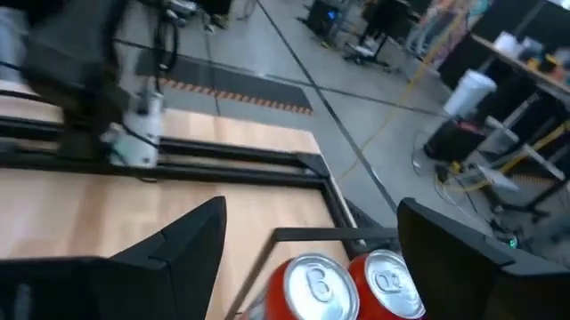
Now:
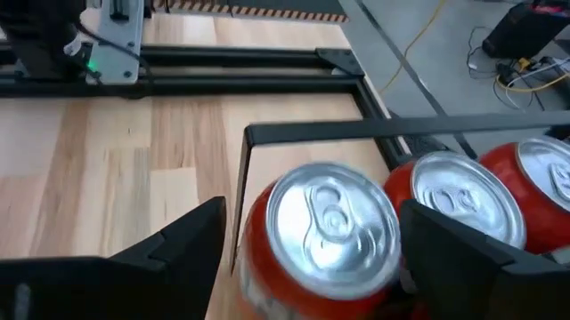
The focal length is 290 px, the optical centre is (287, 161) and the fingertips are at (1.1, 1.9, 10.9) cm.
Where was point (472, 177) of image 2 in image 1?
[400, 267]
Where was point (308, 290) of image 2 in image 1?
out of view
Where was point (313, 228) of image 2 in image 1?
[310, 293]
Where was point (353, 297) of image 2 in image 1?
out of view
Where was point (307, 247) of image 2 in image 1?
[307, 305]
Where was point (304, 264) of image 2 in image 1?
[305, 316]
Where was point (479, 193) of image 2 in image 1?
[404, 277]
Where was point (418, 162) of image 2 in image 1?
[368, 255]
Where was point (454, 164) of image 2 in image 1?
[390, 257]
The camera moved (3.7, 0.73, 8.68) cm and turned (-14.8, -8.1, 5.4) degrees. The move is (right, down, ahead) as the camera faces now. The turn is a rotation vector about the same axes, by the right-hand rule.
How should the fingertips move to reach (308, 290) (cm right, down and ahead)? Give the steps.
In image 1: out of view, so can't triangulate
Depth by eye ~ 9.3 cm
Right of the camera = (x - centre x) * depth / focal length = (308 - 287) * 9.3 / 290 = 0.7 cm
Down from the camera = (y - centre y) * depth / focal length = (290 - 161) * 9.3 / 290 = 4.1 cm
From the fingertips = (right, down, depth) - fingertips = (0.7, 4.1, 9.3) - (1.1, 1.9, 10.9) = (-0.4, 2.2, -1.6) cm
Between the fingers? maybe
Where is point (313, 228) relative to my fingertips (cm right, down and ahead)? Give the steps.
In image 1: (310, 293)
Lens distortion: small
Corrected for the turn = (310, 293) rotated by (14.8, 8.1, -5.4) degrees = (357, 208)
Disparity in x = 357 - 313 = 44 px
Pixels from centre = 357 - 287 = 70 px
Depth = (focal length * move right - pixels from centre * move ahead) / disparity = (290 * 3.7 - 70 * 8.68) / 44 = (1073 - 607.6) / 44 = 465.4 / 44 = 10.6 cm
Right of the camera = (x - centre x) * depth / focal length = (313 - 287) * 10.6 / 290 = 1.0 cm
Down from the camera = (y - centre y) * depth / focal length = (228 - 161) * 10.6 / 290 = 2.4 cm
From the fingertips = (right, down, depth) - fingertips = (1.0, 2.4, 10.6) - (1.1, 1.9, 10.9) = (-0.1, 0.5, -0.3) cm
Between the fingers? yes
